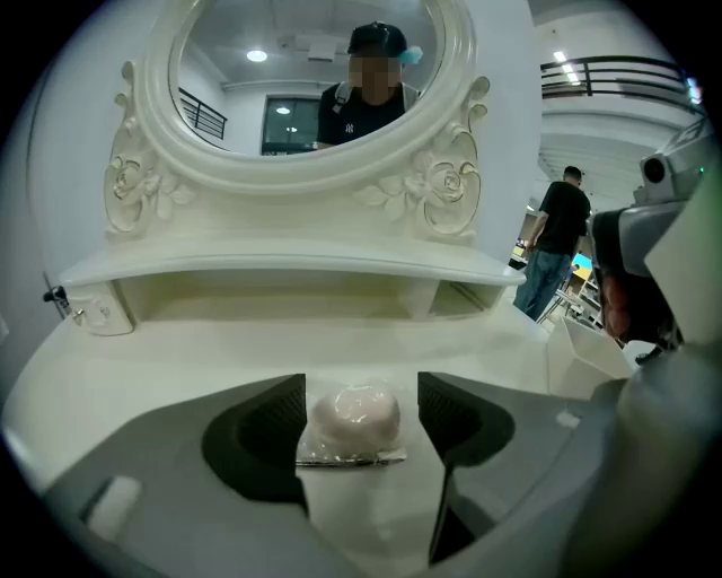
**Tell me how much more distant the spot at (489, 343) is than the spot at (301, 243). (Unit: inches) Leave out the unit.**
1.4

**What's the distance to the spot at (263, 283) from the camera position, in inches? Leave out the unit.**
9.2

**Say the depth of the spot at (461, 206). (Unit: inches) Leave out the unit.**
9.9

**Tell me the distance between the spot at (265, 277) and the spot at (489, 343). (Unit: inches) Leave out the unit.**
13.1

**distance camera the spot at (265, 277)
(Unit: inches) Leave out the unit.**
9.0

